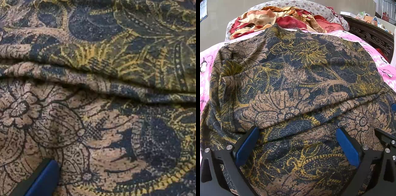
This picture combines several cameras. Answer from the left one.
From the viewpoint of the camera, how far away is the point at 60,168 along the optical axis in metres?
0.10

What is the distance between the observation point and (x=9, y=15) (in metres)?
0.19

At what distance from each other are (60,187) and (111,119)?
5.2cm

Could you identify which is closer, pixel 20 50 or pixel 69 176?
pixel 69 176

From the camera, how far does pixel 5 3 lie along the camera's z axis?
20.9 centimetres

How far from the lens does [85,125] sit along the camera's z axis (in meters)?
0.12

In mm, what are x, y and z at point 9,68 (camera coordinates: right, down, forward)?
(-72, -24, 139)

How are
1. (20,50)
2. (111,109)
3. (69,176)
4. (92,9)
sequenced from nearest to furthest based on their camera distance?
(69,176), (111,109), (20,50), (92,9)

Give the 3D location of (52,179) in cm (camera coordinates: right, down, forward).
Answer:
(-2.7, 4.3, 9.5)

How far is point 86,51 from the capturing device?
0.13 meters

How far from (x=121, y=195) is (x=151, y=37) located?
0.12 meters

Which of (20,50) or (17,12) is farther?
(17,12)

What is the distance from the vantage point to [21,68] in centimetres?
13.6

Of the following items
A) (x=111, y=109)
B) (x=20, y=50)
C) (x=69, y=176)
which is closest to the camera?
(x=69, y=176)

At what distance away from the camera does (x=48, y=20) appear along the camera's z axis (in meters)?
0.17

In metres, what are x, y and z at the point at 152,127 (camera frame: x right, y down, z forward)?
(0.033, 0.018, 0.111)

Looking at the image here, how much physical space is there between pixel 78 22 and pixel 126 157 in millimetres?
122

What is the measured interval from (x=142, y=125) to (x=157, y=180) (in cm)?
3.6

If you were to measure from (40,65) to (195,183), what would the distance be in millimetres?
128

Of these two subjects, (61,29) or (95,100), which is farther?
(61,29)

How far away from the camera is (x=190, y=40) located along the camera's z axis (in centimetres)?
13.6

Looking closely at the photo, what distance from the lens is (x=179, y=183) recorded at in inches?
3.45

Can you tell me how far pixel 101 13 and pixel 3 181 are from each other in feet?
0.51
